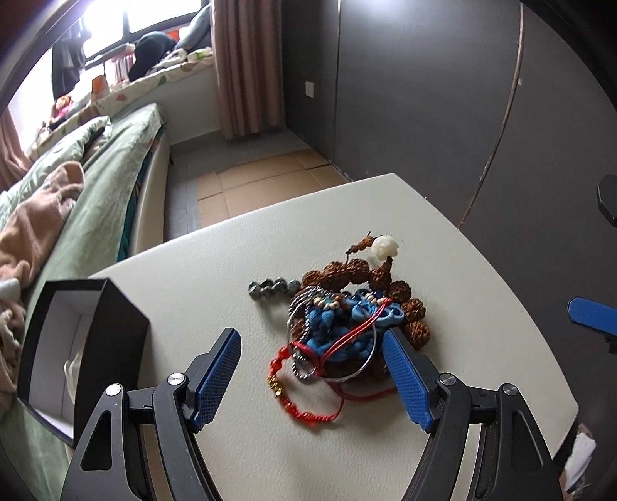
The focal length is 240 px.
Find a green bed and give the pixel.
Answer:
(96, 185)

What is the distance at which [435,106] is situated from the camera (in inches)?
17.89

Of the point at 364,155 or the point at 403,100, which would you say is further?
the point at 364,155

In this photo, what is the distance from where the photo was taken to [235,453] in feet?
0.346

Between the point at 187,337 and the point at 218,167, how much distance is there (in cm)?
124.9

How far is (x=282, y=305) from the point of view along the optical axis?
17.0 cm

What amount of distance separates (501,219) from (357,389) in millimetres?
546

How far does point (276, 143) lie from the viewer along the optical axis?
131.0 centimetres

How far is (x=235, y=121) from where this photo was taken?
1224mm

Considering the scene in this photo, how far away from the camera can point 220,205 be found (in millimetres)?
951

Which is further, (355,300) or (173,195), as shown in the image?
(173,195)

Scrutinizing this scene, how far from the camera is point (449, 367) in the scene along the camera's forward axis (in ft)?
0.443

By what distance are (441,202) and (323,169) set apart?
0.672 metres

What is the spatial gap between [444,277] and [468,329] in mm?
50

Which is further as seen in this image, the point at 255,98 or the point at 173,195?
the point at 255,98

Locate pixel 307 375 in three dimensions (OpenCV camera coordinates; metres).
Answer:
(-0.002, 0.068, 0.138)

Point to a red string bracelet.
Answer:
(305, 409)

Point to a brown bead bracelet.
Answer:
(409, 293)

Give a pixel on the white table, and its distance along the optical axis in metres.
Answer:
[463, 251], 0.194 metres

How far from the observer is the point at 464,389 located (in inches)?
2.43

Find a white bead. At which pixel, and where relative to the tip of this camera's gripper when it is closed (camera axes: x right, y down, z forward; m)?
(384, 247), offset (0.050, -0.049, 0.025)

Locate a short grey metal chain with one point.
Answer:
(297, 305)

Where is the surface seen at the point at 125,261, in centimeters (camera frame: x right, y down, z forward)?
(-19.6, -0.7, 19.5)
